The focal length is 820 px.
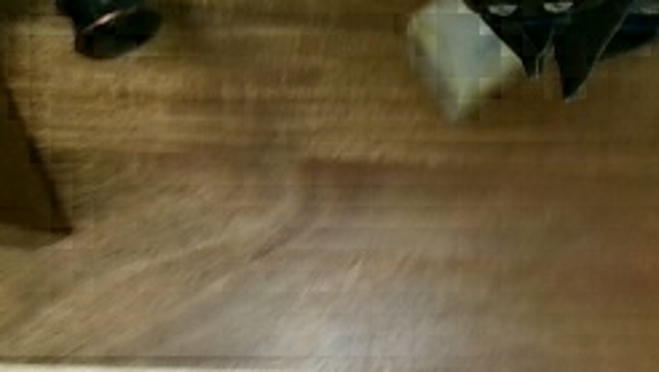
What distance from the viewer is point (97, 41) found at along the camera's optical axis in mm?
229

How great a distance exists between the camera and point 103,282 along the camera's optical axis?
0.287m

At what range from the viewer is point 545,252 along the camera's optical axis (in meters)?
0.281

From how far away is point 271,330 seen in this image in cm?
28.3

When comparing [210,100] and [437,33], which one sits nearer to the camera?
[437,33]

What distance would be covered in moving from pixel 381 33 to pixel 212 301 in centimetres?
11.0

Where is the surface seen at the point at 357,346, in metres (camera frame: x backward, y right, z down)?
(-0.281, 0.010, 0.055)

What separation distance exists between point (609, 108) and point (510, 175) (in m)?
0.043

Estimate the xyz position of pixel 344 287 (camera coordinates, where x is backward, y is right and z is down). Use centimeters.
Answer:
(-28.3, 0.5, 3.5)

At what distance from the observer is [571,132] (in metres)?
0.286

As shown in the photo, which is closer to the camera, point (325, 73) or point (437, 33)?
point (437, 33)

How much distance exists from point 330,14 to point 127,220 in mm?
101

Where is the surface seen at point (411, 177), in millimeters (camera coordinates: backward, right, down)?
(-287, 28, -3)

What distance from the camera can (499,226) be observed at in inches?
11.16

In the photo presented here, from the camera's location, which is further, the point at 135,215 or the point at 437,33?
the point at 135,215

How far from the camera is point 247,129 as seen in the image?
0.292 metres

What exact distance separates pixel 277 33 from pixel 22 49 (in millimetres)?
88

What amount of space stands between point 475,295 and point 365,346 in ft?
0.137

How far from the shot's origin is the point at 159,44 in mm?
297

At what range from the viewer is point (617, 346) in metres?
0.276

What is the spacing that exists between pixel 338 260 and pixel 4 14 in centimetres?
14.4
